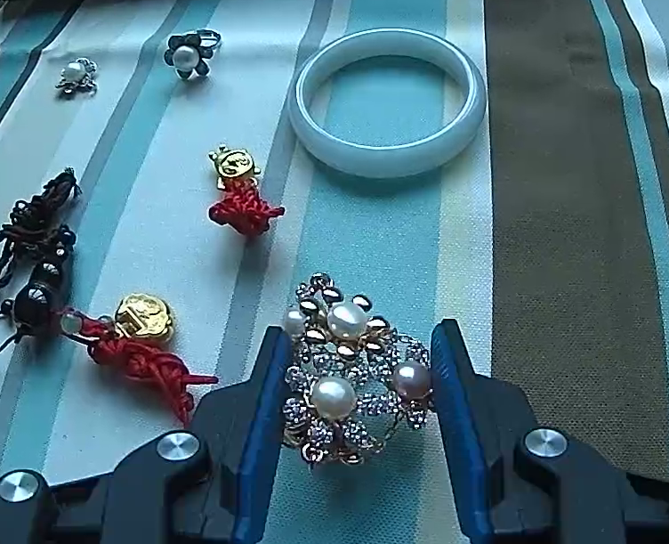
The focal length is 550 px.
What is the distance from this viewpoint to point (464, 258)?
15.9 cm

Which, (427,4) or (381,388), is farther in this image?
(427,4)

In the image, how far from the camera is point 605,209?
0.518 ft

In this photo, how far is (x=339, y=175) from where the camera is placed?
0.179 m

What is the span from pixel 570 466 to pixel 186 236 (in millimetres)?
139

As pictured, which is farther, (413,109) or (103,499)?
(413,109)

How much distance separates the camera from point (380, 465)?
135 mm

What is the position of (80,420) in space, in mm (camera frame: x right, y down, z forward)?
(-77, 47, 150)

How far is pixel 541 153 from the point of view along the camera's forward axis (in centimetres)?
17.1

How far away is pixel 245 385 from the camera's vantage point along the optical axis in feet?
0.338

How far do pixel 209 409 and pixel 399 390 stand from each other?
0.046m

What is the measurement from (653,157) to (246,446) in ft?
0.531

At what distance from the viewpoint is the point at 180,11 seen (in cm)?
24.0

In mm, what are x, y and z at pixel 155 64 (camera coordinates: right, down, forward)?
(-82, -91, 222)

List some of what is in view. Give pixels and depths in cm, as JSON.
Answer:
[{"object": "pearl brooch", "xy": [356, 376], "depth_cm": 12.5}]

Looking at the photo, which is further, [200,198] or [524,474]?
[200,198]

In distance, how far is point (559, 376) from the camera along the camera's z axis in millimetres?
137
